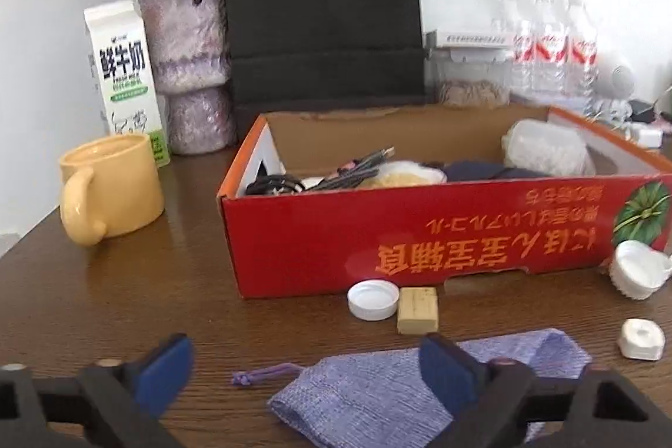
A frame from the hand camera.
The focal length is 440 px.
Calling sorted(objects, key=lambda o: o.y) on pixel coordinates with y pointing down, which is last, the small wooden block at <419, 317> or the purple drawstring pouch?

the purple drawstring pouch

Which horizontal direction in the image must a gripper holding the small wooden block at <419, 317> go to deliver it to the yellow mug, right or left?

left

Tap the purple drawstring pouch on its right side, camera view. Does the purple drawstring pouch end up farther or closer, relative to the yellow mug?

closer

If the yellow mug and the purple drawstring pouch were towed in a line straight toward the camera, would the yellow mug be in front?

no

When resizing the outline of the small wooden block at <419, 317> to match the yellow mug, would a scale factor above 1 be an error?

no

Which one is the better candidate to cover up the other by being placed over it, the yellow mug or the small wooden block at <419, 317>?

the yellow mug

